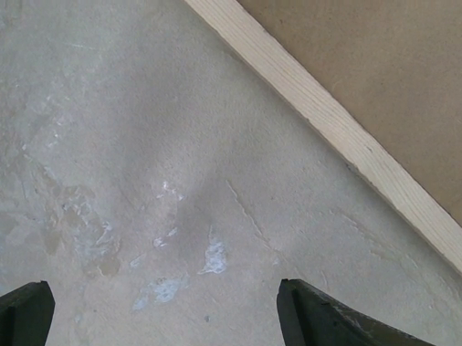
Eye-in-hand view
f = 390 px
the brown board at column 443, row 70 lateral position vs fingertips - Right 0.124 m
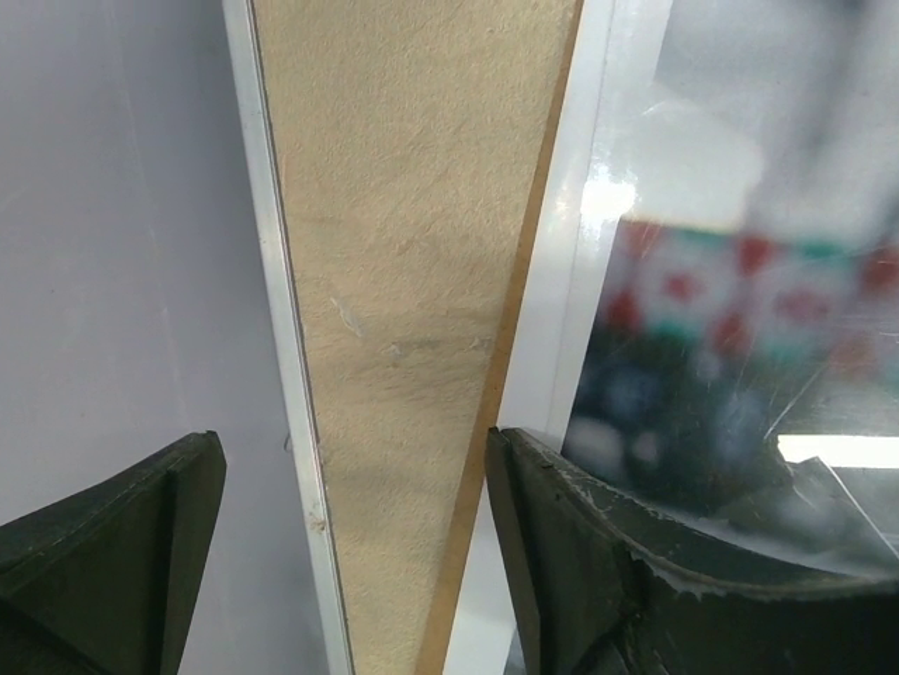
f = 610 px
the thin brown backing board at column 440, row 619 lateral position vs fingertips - Right 0.023 m
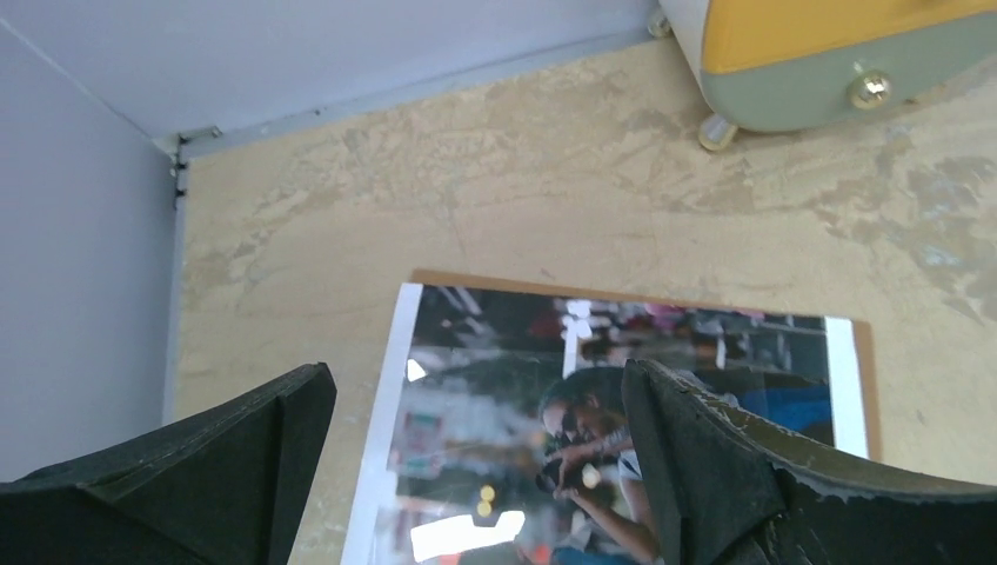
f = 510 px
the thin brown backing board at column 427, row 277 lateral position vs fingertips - Left 0.048 m
